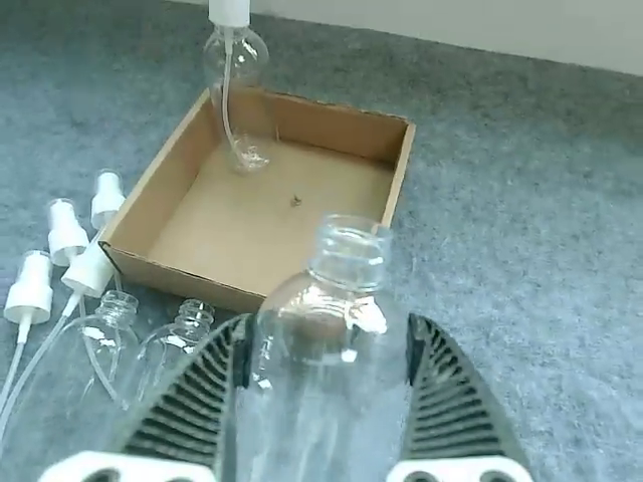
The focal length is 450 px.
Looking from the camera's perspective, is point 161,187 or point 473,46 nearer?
point 161,187

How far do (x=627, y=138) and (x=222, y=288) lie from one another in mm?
339

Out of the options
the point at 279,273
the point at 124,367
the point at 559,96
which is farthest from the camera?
the point at 559,96

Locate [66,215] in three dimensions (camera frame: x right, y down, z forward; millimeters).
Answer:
(-170, -17, 290)

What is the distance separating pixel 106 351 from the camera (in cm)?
25.9

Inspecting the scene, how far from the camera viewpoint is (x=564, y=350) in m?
0.264

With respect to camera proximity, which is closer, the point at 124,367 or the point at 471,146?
the point at 124,367

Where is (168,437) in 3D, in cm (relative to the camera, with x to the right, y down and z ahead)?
(-3.0, 3.5, 8.2)

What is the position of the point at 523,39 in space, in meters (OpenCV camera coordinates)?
(0.173, -0.183, 0.412)

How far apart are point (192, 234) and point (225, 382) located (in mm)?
217

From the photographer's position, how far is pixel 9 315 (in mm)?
258

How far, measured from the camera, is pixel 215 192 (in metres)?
0.324

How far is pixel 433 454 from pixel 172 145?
0.870ft

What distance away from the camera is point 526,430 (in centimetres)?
23.9

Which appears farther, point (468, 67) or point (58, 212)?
point (468, 67)

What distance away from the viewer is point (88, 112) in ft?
1.216

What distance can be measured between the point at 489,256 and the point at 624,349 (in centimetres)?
9.2

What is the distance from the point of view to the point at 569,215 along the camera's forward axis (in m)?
0.321

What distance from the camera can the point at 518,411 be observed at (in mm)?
245

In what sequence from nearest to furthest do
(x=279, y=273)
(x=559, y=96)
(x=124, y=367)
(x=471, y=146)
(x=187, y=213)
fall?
(x=124, y=367), (x=279, y=273), (x=187, y=213), (x=471, y=146), (x=559, y=96)

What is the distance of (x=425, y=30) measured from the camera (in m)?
0.428

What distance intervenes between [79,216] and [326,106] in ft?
0.610

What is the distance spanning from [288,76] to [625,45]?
29.5 centimetres
